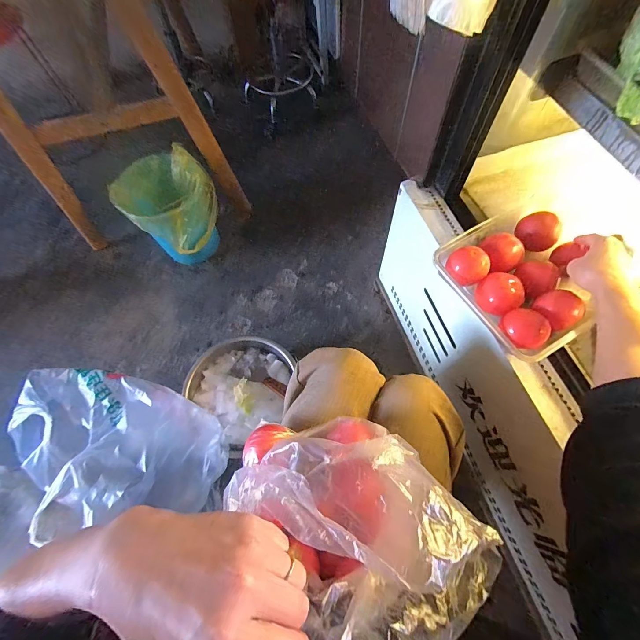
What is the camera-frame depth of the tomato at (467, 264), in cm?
54.4
